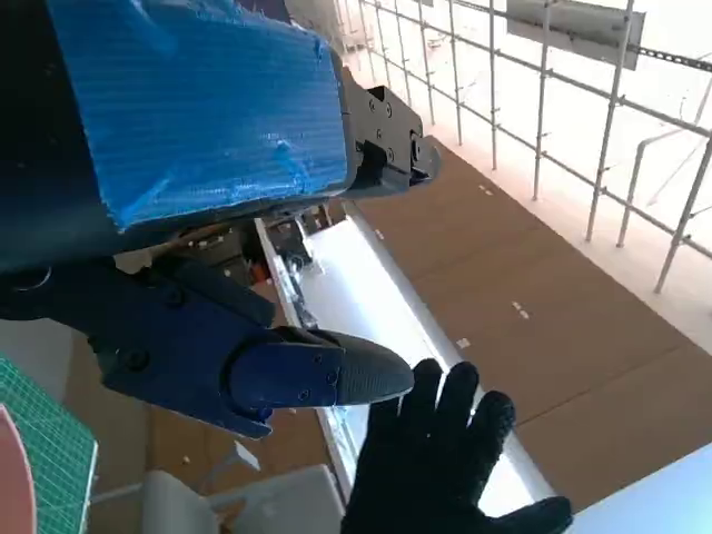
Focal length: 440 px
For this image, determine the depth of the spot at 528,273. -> 242.5 centimeters
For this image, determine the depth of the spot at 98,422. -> 174.0 centimeters
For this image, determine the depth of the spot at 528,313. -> 224.1 centimeters
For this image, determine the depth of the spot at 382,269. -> 291.5 centimeters
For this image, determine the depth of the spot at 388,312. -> 288.8 centimeters
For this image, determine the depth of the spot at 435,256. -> 270.2 centimeters
